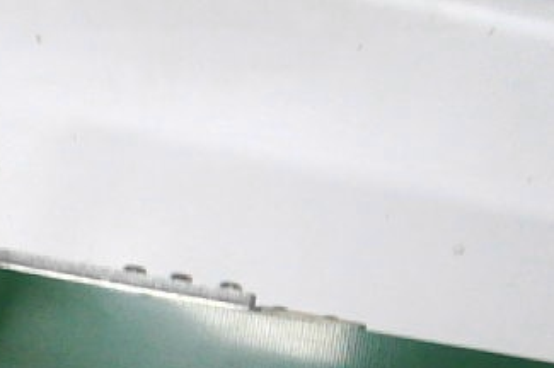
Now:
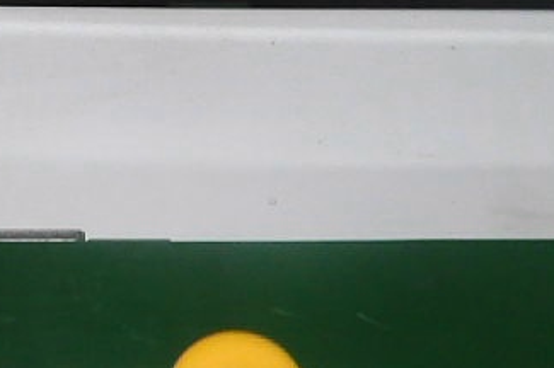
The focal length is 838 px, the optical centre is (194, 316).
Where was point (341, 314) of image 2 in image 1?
out of view
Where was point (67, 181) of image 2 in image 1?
[208, 176]
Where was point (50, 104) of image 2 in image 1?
[200, 67]
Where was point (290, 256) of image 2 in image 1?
out of view
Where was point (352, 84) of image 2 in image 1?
out of view
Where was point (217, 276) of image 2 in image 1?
out of view
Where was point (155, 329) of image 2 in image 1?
out of view
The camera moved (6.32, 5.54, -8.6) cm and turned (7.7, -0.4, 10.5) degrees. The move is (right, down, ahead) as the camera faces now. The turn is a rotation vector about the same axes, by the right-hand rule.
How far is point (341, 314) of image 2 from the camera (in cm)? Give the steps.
Match in image 1: out of view, so can't triangulate
Depth by eye: about 31.6 cm
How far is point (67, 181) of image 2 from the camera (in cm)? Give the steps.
Match in image 1: (208, 176)
Lens distortion: small
Without the rotation = (208, 176) rotated by (-7.7, 0.4, -10.5) degrees = (198, 289)
Parallax in x = 198 - 67 = 131 px
Pixels from centre = 198 - 194 = 4 px
Depth = (focal length * move right - pixels from centre * move ahead) / parallax = (838 * 6.32 - 4 * (-8.6)) / 131 = (5296.16 - (-34.4)) / 131 = 5330.56 / 131 = 40.7 cm
